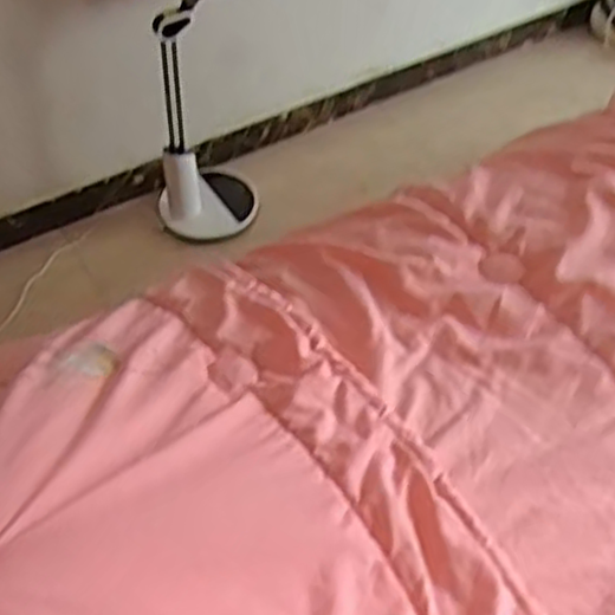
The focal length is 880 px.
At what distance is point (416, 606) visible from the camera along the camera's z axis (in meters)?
0.688

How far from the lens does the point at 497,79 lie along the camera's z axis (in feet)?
6.668

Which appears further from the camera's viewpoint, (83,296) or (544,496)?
(83,296)

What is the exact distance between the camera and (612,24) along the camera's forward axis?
80.78 inches

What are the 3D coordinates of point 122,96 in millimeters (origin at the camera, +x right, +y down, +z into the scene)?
(-343, -391, 1620)

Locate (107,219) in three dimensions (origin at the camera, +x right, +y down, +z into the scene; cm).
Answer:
(-39.6, -17.4, 172.9)

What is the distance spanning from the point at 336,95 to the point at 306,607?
4.700ft

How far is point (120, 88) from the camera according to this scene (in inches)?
63.20

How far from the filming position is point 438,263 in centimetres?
103.4

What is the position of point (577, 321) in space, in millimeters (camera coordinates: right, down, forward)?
(301, 15, 994)

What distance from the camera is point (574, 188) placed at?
1.111m

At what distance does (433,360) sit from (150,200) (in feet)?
3.217

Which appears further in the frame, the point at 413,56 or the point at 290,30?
the point at 413,56

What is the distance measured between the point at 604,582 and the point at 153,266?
1.119 metres

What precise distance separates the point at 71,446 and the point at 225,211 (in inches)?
43.05

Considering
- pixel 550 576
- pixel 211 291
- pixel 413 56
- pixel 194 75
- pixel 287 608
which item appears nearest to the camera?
pixel 287 608

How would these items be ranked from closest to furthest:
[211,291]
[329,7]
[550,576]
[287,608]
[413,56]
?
[287,608] < [550,576] < [211,291] < [329,7] < [413,56]

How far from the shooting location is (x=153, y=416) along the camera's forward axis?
75.0cm

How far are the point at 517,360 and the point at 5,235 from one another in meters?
1.074

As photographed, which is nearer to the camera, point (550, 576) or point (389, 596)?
point (389, 596)

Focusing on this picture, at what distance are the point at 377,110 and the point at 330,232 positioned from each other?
949mm

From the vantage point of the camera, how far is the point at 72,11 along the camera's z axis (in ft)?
4.714

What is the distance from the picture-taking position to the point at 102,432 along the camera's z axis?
0.704m
